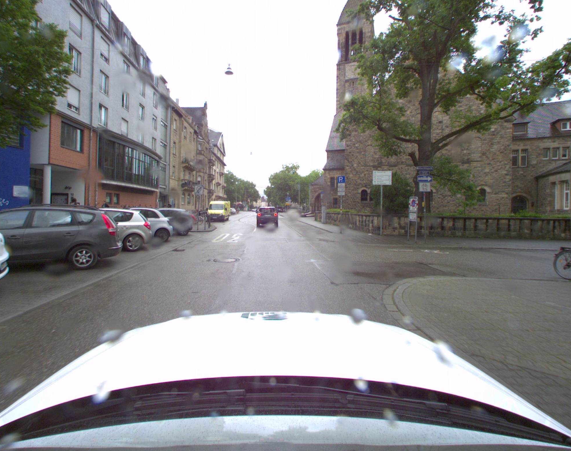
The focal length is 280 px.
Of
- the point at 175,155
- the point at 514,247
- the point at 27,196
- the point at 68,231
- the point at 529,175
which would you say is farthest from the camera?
the point at 175,155

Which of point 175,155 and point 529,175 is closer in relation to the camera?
point 529,175

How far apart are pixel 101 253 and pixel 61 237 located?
3.10ft

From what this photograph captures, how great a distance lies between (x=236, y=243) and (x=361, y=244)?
5.53 metres

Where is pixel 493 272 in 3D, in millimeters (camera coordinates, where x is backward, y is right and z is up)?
(-7691, 5173, -1137)

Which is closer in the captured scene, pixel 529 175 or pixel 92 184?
pixel 92 184

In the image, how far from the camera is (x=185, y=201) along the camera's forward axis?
45297 mm

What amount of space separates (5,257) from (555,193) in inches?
1525

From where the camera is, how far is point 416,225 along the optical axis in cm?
1623

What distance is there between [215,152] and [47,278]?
73987 millimetres

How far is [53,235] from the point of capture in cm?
604

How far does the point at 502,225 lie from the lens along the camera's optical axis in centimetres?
1659

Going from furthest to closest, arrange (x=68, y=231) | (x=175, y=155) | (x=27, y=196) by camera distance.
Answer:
(x=175, y=155), (x=27, y=196), (x=68, y=231)

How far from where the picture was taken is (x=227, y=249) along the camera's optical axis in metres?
10.6

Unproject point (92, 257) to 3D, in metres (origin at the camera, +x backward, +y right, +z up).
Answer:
(-6.55, -4.79, -0.78)

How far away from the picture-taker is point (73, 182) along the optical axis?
64.9ft

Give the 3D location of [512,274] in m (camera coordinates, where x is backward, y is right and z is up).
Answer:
(-7.59, 5.53, -1.15)

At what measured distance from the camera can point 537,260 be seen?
9771mm

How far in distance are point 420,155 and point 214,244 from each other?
15473mm

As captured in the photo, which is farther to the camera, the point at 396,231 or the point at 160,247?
the point at 396,231

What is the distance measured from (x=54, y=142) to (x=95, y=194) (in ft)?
17.6

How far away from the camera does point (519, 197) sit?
105 feet

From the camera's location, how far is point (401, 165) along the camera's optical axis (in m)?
33.1
